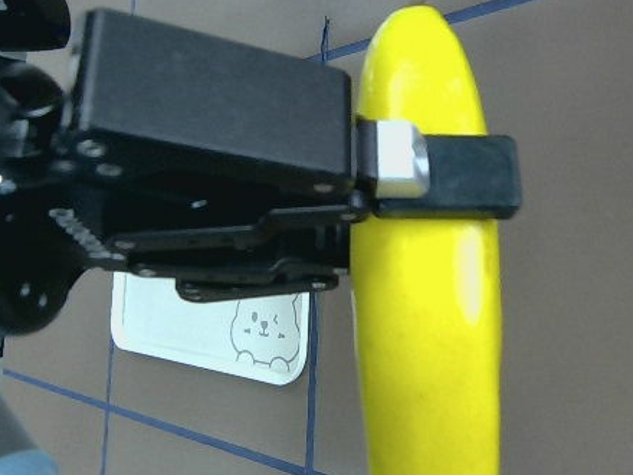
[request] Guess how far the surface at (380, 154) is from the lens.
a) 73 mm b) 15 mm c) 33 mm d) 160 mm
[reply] d) 160 mm
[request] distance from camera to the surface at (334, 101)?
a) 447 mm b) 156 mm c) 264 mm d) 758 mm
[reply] b) 156 mm
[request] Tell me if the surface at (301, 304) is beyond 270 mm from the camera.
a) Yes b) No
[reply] a) Yes
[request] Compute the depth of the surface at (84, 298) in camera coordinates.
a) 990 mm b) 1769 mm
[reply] a) 990 mm
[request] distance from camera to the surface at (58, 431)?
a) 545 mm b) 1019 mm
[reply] b) 1019 mm
